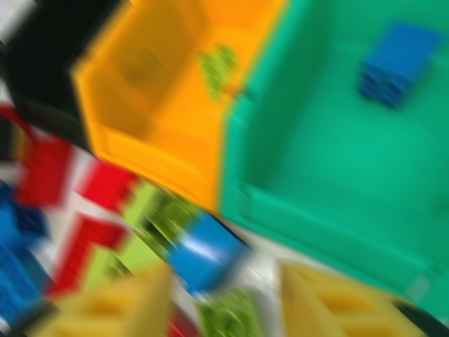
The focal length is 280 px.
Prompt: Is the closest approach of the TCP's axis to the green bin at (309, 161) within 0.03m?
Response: No

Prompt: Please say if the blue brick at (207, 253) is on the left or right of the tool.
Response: My answer: left.

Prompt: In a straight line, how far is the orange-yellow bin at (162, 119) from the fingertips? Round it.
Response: My estimate: 0.19m.

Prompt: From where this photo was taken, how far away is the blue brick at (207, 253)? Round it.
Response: The depth is 0.16m.

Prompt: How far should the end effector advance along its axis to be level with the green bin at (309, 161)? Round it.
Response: I'd say 0.11m.

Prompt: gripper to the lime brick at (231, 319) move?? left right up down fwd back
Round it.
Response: 0.00m right, 0.08m down and 0.04m forward, relative to the hand.

